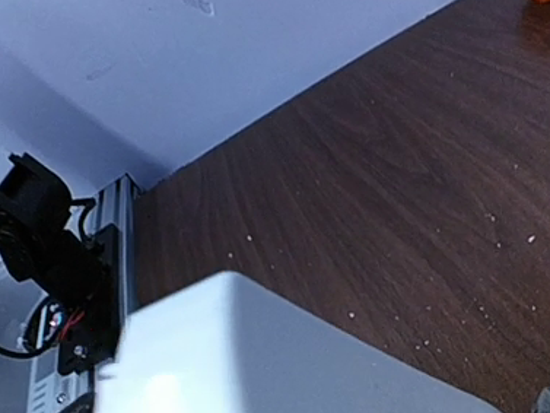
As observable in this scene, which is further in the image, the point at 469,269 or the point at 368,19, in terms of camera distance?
the point at 368,19

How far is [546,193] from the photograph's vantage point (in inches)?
11.86

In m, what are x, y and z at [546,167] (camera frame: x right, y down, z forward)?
(0.193, -0.026, 0.317)

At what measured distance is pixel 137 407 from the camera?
2.94 inches

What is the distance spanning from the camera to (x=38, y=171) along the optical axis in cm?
41.6

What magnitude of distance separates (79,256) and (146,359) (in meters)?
0.408

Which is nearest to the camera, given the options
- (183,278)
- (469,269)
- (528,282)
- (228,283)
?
(228,283)

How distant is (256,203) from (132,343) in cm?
38.2

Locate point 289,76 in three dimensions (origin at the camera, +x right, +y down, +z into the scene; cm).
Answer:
(1.8, -17.2, 64.4)

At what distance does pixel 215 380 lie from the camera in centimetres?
7.2

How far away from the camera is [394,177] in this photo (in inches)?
15.55

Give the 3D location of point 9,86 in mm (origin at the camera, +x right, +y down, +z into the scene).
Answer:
(-340, -143, 558)

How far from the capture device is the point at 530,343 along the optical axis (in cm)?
23.9

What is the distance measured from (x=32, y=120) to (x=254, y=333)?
60.6cm

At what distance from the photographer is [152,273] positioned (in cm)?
46.9

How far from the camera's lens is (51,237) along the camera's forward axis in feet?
1.373

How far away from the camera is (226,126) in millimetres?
658

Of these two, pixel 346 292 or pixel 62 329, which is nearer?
pixel 346 292

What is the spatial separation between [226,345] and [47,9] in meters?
0.581

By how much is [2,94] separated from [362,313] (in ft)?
1.698

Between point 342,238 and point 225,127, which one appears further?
point 225,127

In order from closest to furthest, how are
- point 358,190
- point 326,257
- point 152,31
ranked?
point 326,257
point 358,190
point 152,31

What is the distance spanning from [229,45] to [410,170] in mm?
323
